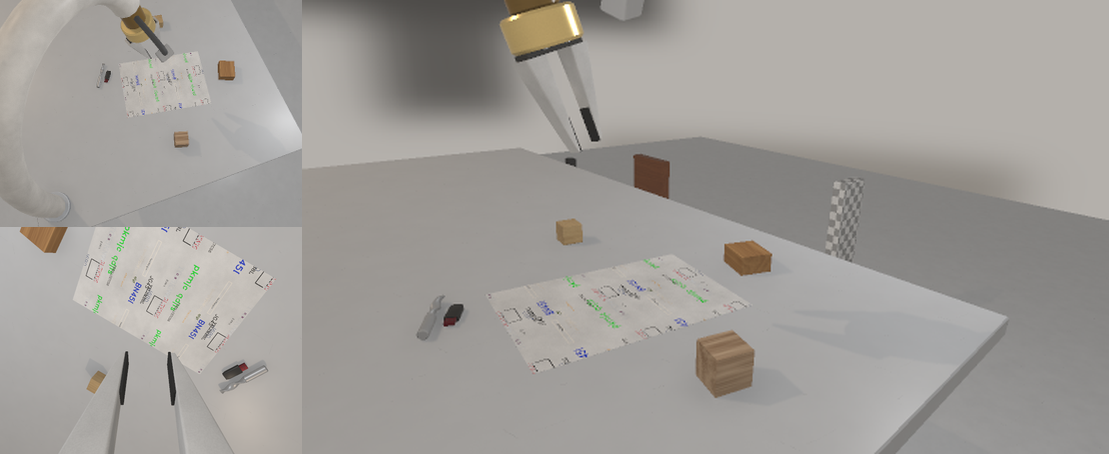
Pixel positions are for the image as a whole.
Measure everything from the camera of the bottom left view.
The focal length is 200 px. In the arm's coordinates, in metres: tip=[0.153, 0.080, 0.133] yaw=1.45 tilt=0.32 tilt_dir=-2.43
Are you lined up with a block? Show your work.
Block: pixel (96, 381)
Going straight down, the gripper lands at: (176, 303)
Offset right in the picture: about -0.158 m
Offset up in the picture: about -0.171 m
Picture right, in the arm's axes = (cos(yaw), sin(yaw)) = (cos(1.45), sin(1.45)) = (0.121, 0.993)
Picture up, in the arm's axes = (-sin(yaw), cos(yaw)) = (-0.993, 0.121)
Move = offset right * picture right + offset up * picture up = -0.158 * (0.121, 0.993) + (-0.171) * (-0.993, 0.121) = (0.151, -0.178) m
New position = tip + move = (0.153, 0.080) + (0.151, -0.178) = (0.304, -0.098) m
Length of the move = sqrt(0.151^2 + (-0.178)^2) = 0.233 m
Lined up (within 0.02 m)? 0.233 >= 0.02, so no
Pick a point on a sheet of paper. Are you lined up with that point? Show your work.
Sheet of paper: pixel (169, 289)
Going straight down, the gripper lands at: (176, 303)
Offset right in the picture: about -0.014 m
Offset up in the picture: about 0.024 m
Picture right, in the arm's axes = (cos(yaw), sin(yaw)) = (cos(1.45), sin(1.45)) = (0.121, 0.993)
Picture up, in the arm's axes = (-sin(yaw), cos(yaw)) = (-0.993, 0.121)
Move = offset right * picture right + offset up * picture up = -0.014 * (0.121, 0.993) + 0.024 * (-0.993, 0.121) = (-0.026, -0.011) m
New position = tip + move = (0.153, 0.080) + (-0.026, -0.011) = (0.127, 0.069) m
Length of the move = sqrt((-0.026)^2 + (-0.011)^2) = 0.028 m
Lined up (within 0.02 m)? 0.028 >= 0.02, so no
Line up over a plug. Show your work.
Plug: pixel (234, 371)
Going straight down, the gripper lands at: (176, 303)
Offset right in the picture: about 0.117 m
Offset up in the picture: about -0.118 m
Picture right, in the arm's axes = (cos(yaw), sin(yaw)) = (cos(1.45), sin(1.45)) = (0.121, 0.993)
Picture up, in the arm's axes = (-sin(yaw), cos(yaw)) = (-0.993, 0.121)
Move = offset right * picture right + offset up * picture up = 0.117 * (0.121, 0.993) + (-0.118) * (-0.993, 0.121) = (0.131, 0.102) m
New position = tip + move = (0.153, 0.080) + (0.131, 0.102) = (0.284, 0.182) m
Length of the move = sqrt(0.131^2 + 0.102^2) = 0.166 m
Lined up to begin with (within 0.02 m)? 0.166 >= 0.02, so no
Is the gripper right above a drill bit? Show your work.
Drill bit: pixel (246, 379)
Going straight down, the gripper lands at: (176, 303)
Offset right in the picture: about 0.137 m
Offset up in the picture: about -0.128 m
Picture right, in the arm's axes = (cos(yaw), sin(yaw)) = (cos(1.45), sin(1.45)) = (0.121, 0.993)
Picture up, in the arm's axes = (-sin(yaw), cos(yaw)) = (-0.993, 0.121)
Move = offset right * picture right + offset up * picture up = 0.137 * (0.121, 0.993) + (-0.128) * (-0.993, 0.121) = (0.144, 0.121) m
New position = tip + move = (0.153, 0.080) + (0.144, 0.121) = (0.297, 0.201) m
Length of the move = sqrt(0.144^2 + 0.121^2) = 0.188 m
Lined up (within 0.02 m)? 0.188 >= 0.02, so no
